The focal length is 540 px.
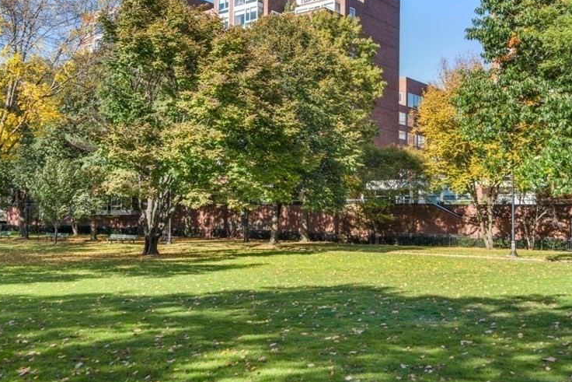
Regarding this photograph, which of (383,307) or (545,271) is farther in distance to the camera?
(545,271)

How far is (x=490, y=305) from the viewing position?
11272 mm

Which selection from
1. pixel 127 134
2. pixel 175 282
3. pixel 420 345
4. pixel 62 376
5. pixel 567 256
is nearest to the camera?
pixel 62 376

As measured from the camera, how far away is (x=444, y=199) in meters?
45.4

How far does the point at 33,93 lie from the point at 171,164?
6427 mm

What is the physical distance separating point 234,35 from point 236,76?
2.44 m

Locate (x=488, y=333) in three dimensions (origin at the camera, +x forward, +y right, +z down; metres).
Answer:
(8.48, 3.11, 2.19)

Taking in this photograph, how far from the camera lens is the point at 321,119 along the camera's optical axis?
30388mm

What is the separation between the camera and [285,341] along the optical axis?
7.86 m

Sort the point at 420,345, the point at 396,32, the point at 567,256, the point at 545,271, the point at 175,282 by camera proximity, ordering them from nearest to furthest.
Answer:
the point at 420,345, the point at 175,282, the point at 545,271, the point at 567,256, the point at 396,32

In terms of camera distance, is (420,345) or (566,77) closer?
(420,345)

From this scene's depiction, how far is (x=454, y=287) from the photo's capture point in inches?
570

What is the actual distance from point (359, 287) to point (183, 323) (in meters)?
6.40

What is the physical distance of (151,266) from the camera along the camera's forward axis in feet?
66.9

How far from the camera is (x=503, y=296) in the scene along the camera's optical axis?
1257 cm

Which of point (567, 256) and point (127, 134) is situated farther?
point (567, 256)

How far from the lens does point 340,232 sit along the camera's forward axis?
4374 cm

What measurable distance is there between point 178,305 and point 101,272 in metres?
8.03

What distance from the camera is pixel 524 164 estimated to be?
1979cm

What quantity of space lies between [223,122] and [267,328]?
14289 mm

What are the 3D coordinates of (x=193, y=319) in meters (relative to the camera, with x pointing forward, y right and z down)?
(9.51, -1.65, 2.27)

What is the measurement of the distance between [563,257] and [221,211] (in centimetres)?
2975

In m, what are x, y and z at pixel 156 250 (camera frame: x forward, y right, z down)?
(26.68, -6.47, 2.95)
